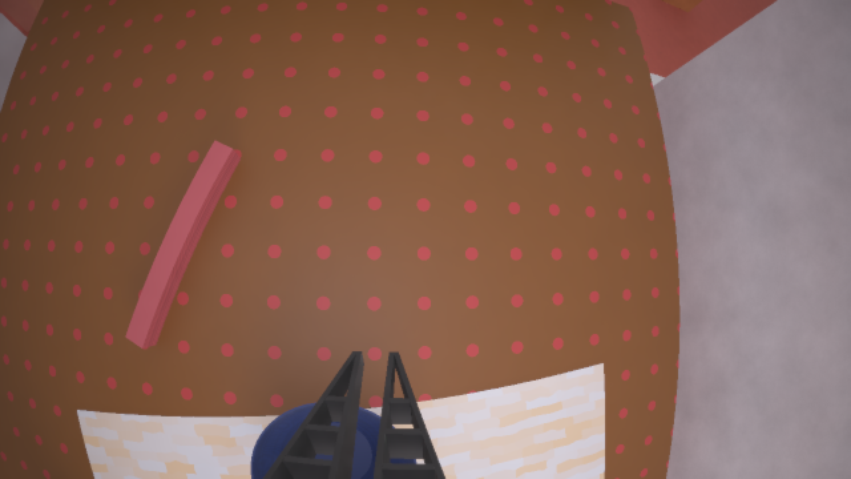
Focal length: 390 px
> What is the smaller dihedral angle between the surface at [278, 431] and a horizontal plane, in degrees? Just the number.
59
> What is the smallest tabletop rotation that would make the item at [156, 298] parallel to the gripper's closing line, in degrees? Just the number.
65
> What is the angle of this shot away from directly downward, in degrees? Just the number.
12
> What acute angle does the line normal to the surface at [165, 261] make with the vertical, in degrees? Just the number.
0
